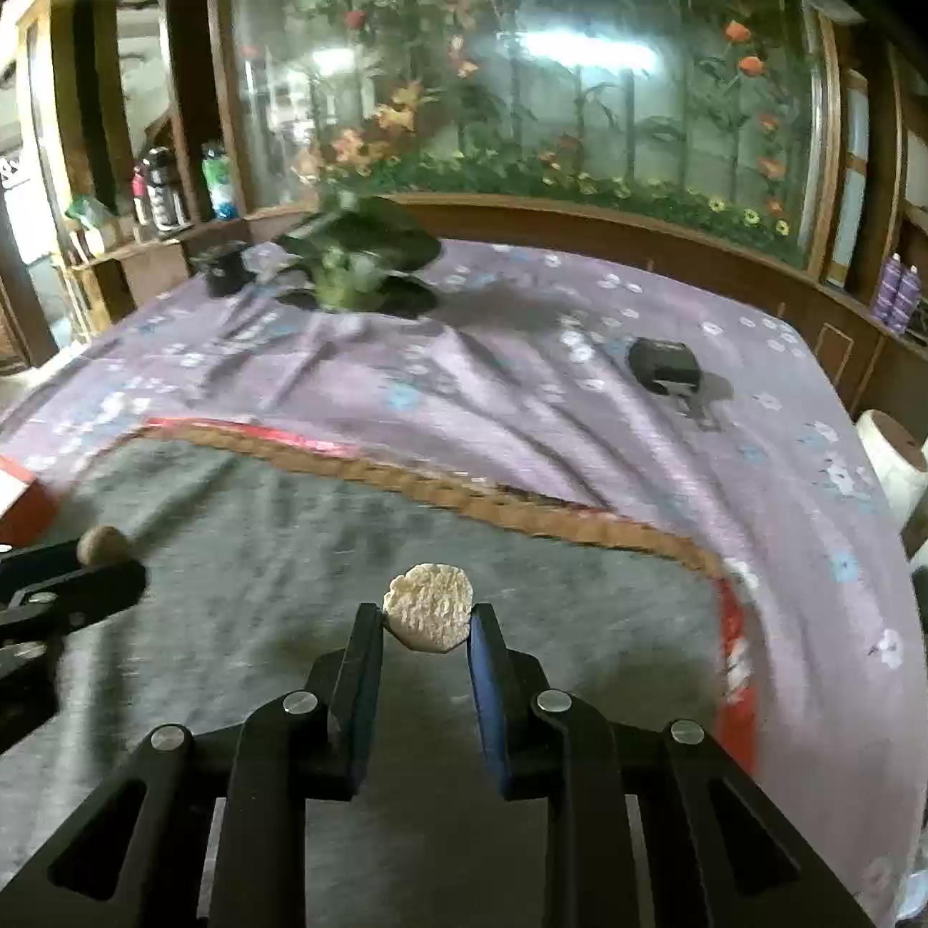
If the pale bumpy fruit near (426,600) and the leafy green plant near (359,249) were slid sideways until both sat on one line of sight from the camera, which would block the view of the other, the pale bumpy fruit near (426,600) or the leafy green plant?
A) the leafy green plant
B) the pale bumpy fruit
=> B
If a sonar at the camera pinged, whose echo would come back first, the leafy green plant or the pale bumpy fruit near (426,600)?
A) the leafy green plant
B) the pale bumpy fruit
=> B
